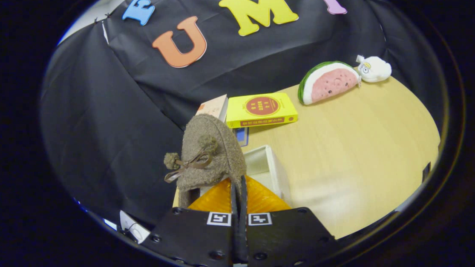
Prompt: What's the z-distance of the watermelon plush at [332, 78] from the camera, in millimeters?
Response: about 446 millimeters

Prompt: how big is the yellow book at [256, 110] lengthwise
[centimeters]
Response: about 27.0 centimeters

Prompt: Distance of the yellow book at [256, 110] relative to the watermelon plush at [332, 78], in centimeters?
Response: about 34.8 centimeters

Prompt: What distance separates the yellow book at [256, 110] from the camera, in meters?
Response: about 0.529 meters

